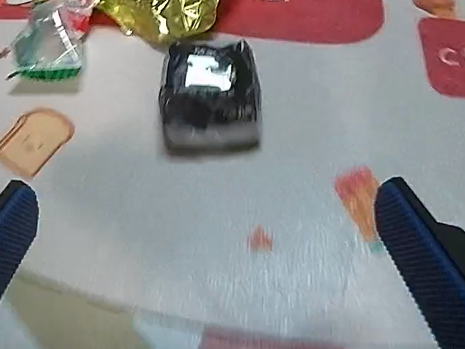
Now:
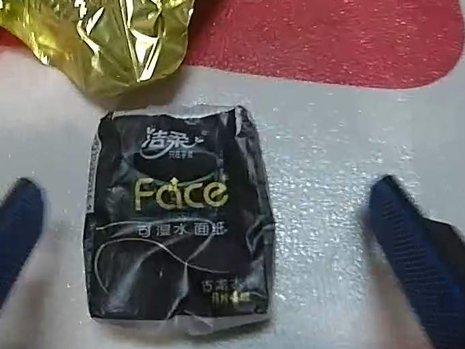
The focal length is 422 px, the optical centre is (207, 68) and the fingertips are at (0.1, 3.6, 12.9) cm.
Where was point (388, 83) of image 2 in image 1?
[329, 41]
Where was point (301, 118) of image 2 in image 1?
[277, 57]
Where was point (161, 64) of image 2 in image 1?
[202, 25]
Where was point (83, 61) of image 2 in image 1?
[154, 28]
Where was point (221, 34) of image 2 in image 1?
[234, 19]
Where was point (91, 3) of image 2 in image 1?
out of view
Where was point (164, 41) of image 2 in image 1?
[203, 15]
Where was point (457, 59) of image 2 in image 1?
[376, 30]
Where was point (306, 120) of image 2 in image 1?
[280, 57]
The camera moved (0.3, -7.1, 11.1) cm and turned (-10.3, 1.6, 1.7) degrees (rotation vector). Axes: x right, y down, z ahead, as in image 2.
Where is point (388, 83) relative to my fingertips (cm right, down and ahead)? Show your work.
Same point in image 1: (329, 41)
Lens distortion: noticeable, but triangulation still works here
Without the rotation = (329, 41) rotated by (10.3, -1.6, -1.7) degrees = (318, -40)
Disparity in y = -40 - 83 = -123 px
Pixels from centre = -40 - 68 = -108 px
Depth = (focal length × move down - pixels from centre × move ahead) / disparity = (422 × (-7.1) - (-108) × 11.1) / (-123) = (-2996.2 - (-1198.8)) / (-123) = -1797.4 / (-123) = 14.6 cm
Right of the camera ≈ 6.7 cm
Down from the camera ≈ 0.6 cm
From the fingertips = (right, down, depth) - fingertips = (6.7, 0.6, 14.6) - (0.1, 3.6, 12.9) = (6.6, -3.0, 1.7) cm
Between the fingers? no
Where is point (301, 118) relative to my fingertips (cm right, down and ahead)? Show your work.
Same point in image 1: (277, 57)
Lens distortion: small
Without the rotation = (277, 57) rotated by (10.3, -1.6, -1.7) degrees = (265, -22)
Disparity in y = -22 - 118 = -140 px
Pixels from centre = -22 - 68 = -90 px
Depth = (focal length × move down - pixels from centre × move ahead) / disparity = (422 × (-7.1) - (-90) × 11.1) / (-140) = (-2996.2 - (-999)) / (-140) = -1997.2 / (-140) = 14.3 cm
Right of the camera ≈ 3.3 cm
Down from the camera ≈ 1.8 cm
From the fingertips = (right, down, depth) - fingertips = (3.3, 1.8, 14.3) - (0.1, 3.6, 12.9) = (3.2, -1.8, 1.4) cm
Between the fingers? no
